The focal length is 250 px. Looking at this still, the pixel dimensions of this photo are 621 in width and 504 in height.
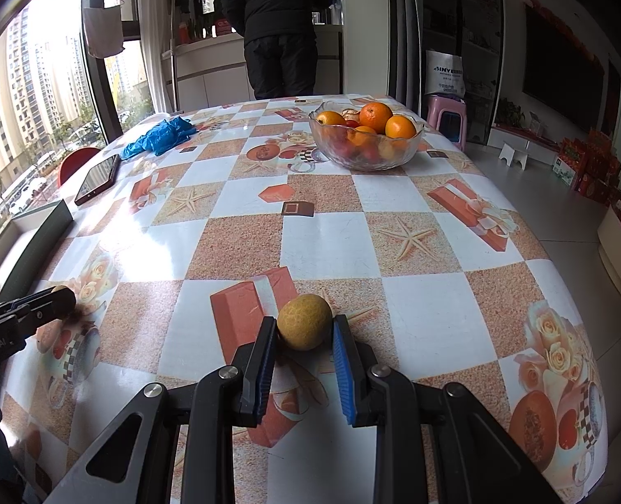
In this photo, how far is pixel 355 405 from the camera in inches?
2.53

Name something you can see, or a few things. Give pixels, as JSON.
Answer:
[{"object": "glass bowl", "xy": [367, 153]}]

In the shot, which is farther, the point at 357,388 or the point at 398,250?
the point at 398,250

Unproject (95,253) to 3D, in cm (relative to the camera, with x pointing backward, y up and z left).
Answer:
(-17.7, 0.1, 20.5)

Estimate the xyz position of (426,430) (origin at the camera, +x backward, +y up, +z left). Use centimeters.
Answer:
(-8.9, -8.4, -5.6)

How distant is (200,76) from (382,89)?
112.9cm

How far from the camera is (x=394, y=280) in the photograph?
5.91 inches

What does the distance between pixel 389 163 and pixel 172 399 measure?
0.810 feet

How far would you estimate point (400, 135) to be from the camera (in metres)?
0.22

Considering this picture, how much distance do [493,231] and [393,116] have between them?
0.502ft

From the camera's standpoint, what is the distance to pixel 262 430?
0.299 feet

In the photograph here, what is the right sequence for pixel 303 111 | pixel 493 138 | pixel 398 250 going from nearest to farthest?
pixel 398 250
pixel 303 111
pixel 493 138

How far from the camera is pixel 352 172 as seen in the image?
252mm

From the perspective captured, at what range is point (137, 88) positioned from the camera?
1.19 meters

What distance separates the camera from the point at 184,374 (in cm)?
10.8

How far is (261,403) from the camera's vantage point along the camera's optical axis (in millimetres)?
70

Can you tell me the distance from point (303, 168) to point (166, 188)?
0.16 metres

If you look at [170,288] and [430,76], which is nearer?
[170,288]
